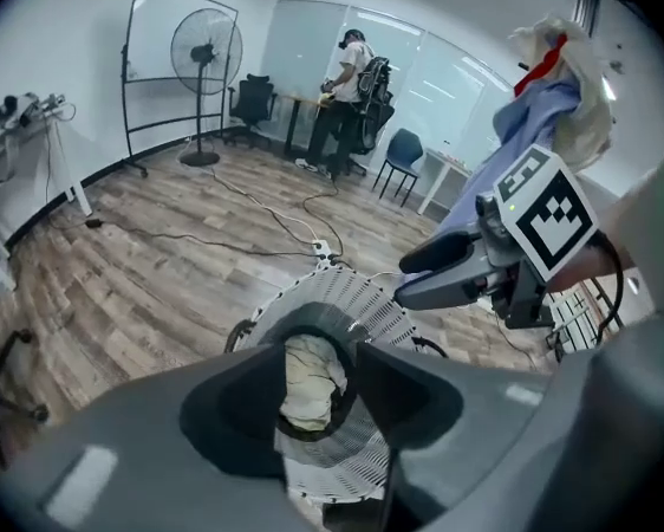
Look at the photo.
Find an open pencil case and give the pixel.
no open pencil case visible
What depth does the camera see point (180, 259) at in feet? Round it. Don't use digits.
two feet
